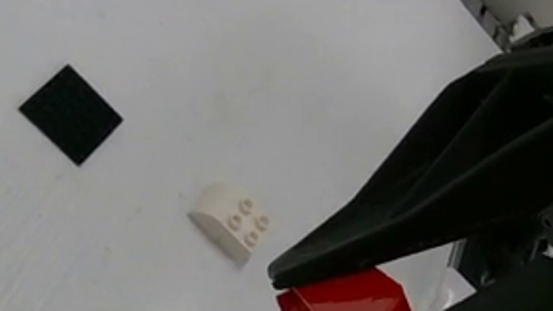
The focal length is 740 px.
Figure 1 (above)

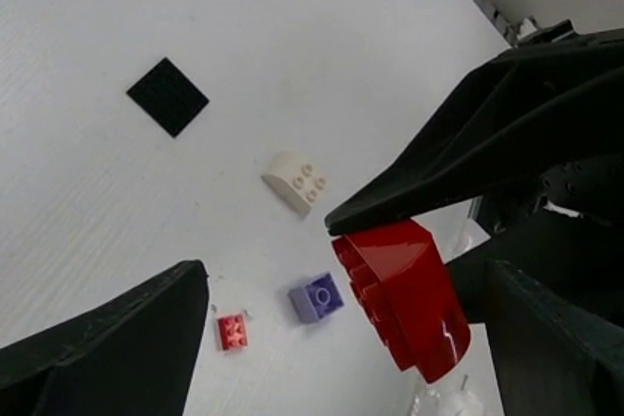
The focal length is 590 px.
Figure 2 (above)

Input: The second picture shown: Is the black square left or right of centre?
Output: left
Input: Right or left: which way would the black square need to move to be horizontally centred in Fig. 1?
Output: right
